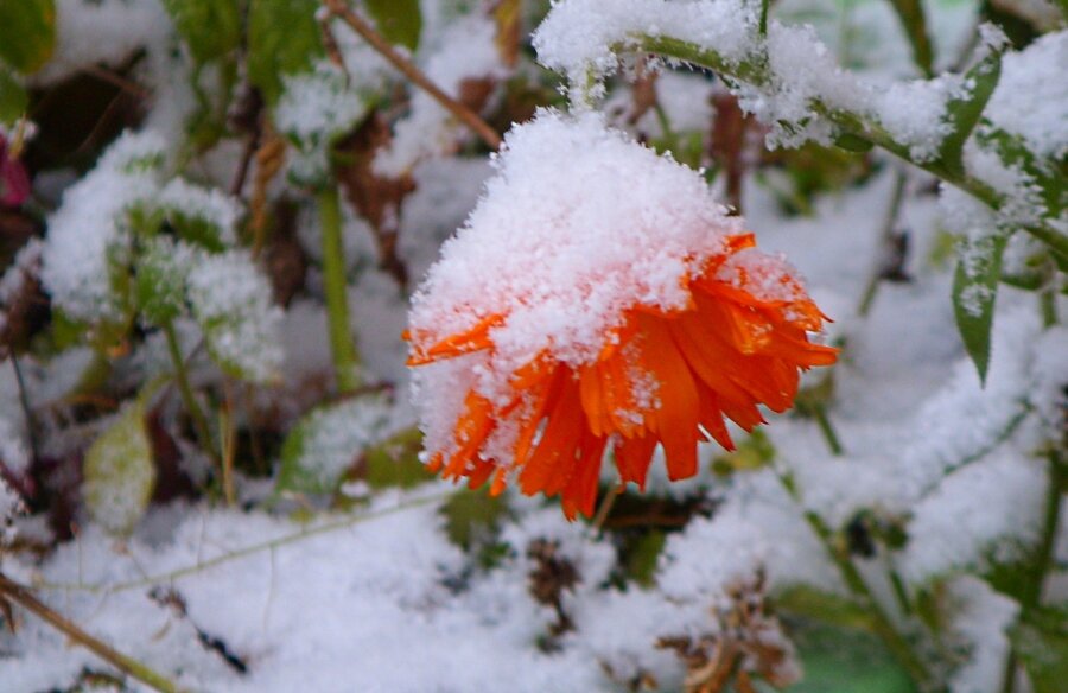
<question>How much depth separates the twig at pixel column 245, row 552 from the point at column 294, row 374?
A. 8.9 centimetres
B. 14.8 centimetres
C. 5.4 centimetres</question>
<answer>C</answer>
<question>Guess how far the green stem at pixel column 336, row 292 is from the lens.
A. 61.4 centimetres
B. 41.7 centimetres
C. 19.3 centimetres
D. 28.4 centimetres</question>
<answer>D</answer>
<question>Is the separation between the green leaf at pixel column 978, row 294 and the camera under 10 centimetres?
A. No
B. Yes</question>
<answer>A</answer>
<question>Quick one: depth of the point at column 521, row 515?
A. 95.0 centimetres
B. 50.5 centimetres
C. 178.9 centimetres
D. 26.8 centimetres</question>
<answer>D</answer>
<question>What's the distance to the point at column 135, row 290 from the camera position?
A. 24.2 centimetres
B. 49.7 centimetres</question>
<answer>A</answer>
<question>Quick one: depth of the point at column 83, row 105?
A. 27.4 centimetres
B. 19.5 centimetres</question>
<answer>A</answer>
<question>How far would I have to move to get from the point at column 521, row 515 to the green leaf at pixel column 978, row 294 in a straight line?
A. 10.0 centimetres
B. 15.8 centimetres</question>
<answer>A</answer>
<question>Work out how far the twig at pixel column 245, row 552 is from the green stem at pixel column 336, row 292.
A. 6.1 centimetres
B. 3.1 centimetres</question>
<answer>A</answer>
